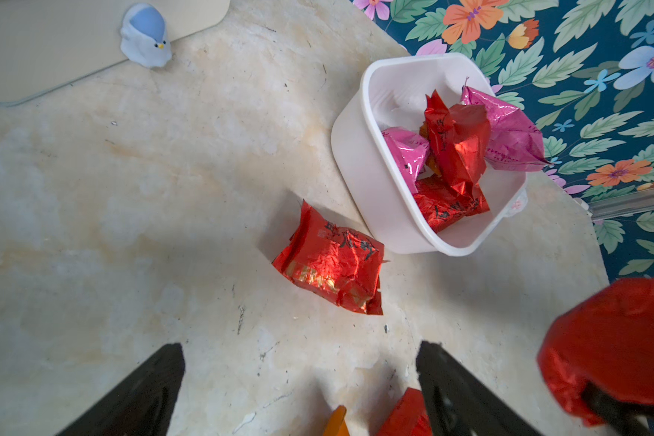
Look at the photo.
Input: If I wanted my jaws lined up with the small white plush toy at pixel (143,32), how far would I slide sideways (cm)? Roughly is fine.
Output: 10 centimeters to the left
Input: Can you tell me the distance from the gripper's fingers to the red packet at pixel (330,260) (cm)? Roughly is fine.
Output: Approx. 8 centimeters
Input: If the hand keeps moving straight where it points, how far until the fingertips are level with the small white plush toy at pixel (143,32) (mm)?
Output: Approx. 116 millimeters
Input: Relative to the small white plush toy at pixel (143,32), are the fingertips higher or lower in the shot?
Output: Lower
